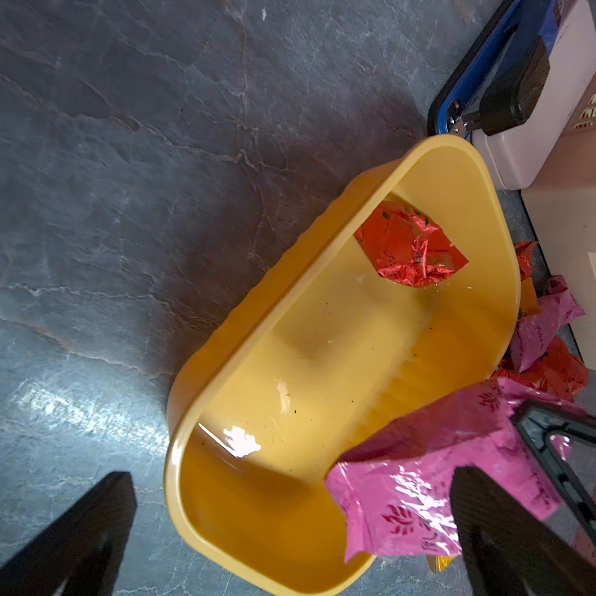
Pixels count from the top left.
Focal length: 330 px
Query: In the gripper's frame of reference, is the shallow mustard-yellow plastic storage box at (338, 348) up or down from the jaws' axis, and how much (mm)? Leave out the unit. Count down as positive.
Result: 57
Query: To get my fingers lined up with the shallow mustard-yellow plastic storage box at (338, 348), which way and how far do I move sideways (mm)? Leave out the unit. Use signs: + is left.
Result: -33
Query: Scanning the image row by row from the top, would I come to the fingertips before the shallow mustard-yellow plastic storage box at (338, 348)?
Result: no
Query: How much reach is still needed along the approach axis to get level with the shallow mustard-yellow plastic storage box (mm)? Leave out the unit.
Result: 142
